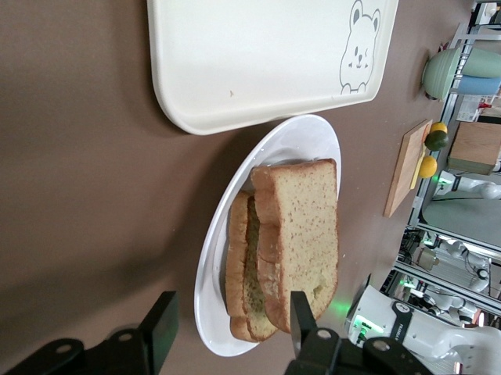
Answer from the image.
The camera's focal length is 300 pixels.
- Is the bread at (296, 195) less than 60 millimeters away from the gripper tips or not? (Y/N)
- N
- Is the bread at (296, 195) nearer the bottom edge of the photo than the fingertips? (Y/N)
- N.
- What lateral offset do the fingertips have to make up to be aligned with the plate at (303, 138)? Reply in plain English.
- Probably 54 millimeters to the right.
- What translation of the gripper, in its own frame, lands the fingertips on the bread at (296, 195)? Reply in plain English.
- It's 43 millimeters to the right, 52 millimeters up and 74 millimeters forward in the gripper's frame.
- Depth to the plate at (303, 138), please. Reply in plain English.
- It's about 265 millimeters away.
